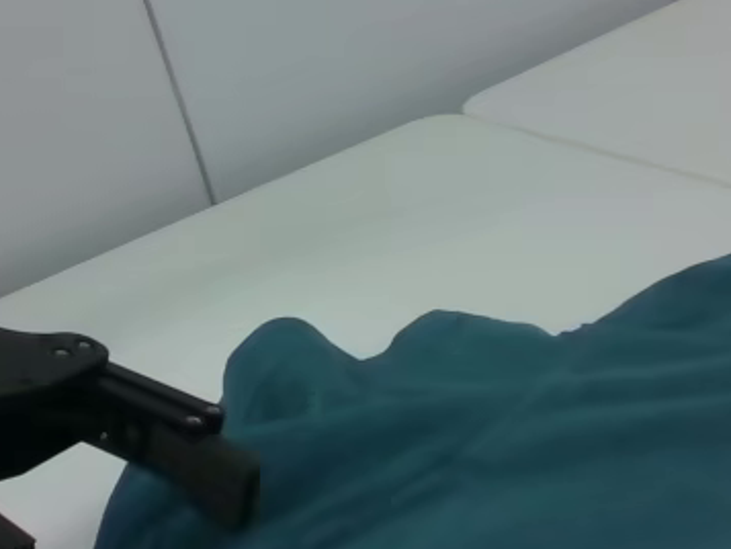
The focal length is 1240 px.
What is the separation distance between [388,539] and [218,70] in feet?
1.56

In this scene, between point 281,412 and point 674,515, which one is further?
point 281,412

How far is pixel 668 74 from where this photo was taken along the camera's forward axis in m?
0.81

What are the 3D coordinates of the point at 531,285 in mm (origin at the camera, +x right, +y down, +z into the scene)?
(78, 5, 597)

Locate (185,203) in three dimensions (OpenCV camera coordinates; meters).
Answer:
(-0.125, -0.049, 0.855)

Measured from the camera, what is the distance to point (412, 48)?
2.928 feet

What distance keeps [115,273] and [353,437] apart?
0.32 m

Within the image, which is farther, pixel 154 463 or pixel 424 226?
pixel 424 226

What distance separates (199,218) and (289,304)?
0.18 meters

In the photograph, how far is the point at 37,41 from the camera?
782 millimetres

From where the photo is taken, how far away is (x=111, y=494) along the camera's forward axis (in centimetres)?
50.6

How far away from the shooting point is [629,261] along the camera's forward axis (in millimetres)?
591

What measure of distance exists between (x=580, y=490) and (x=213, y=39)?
1.608 ft

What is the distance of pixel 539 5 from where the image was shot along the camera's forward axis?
924 mm

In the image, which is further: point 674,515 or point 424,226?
point 424,226

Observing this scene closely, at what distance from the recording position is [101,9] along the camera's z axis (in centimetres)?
79.3

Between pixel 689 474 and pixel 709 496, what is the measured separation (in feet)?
0.04

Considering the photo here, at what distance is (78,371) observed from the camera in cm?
35.7

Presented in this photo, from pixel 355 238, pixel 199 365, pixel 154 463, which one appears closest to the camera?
pixel 154 463

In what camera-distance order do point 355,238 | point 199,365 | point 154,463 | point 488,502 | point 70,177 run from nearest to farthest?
point 154,463, point 488,502, point 199,365, point 355,238, point 70,177

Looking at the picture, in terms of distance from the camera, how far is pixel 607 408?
0.47m

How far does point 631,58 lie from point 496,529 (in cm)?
50.1

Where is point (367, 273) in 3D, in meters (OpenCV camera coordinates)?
(0.001, -0.001, 0.661)
